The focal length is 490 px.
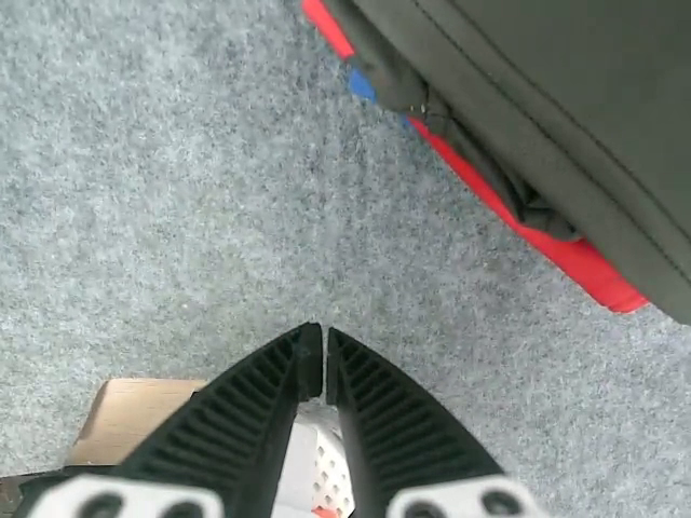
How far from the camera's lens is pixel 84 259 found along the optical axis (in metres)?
0.222

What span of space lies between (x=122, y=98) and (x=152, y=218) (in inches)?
1.97

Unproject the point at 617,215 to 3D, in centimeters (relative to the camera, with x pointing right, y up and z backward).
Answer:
(7.6, 1.1, -13.7)

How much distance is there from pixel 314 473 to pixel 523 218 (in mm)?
172

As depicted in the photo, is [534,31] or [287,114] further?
[287,114]

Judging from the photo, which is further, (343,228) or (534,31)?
(343,228)

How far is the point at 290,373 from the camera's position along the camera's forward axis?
0.376ft

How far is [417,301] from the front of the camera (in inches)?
8.81

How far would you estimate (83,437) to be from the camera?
265 millimetres

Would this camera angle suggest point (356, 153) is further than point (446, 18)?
Yes

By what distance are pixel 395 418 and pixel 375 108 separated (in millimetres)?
129

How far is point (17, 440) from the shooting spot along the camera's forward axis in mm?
266

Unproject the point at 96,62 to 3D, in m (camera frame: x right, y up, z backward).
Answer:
(-0.093, 0.073, -0.187)

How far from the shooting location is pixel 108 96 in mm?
192

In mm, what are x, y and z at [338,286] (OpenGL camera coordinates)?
(-1, -15, -222)

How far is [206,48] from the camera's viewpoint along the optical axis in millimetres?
184

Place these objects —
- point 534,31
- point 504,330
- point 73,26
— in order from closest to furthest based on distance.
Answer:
point 534,31 < point 73,26 < point 504,330

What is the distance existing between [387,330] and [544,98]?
0.130m

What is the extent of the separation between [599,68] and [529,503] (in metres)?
0.108

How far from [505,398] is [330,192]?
5.37 inches

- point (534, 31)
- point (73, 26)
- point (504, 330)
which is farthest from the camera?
point (504, 330)

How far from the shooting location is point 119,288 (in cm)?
22.7

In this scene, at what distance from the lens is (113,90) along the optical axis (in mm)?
191
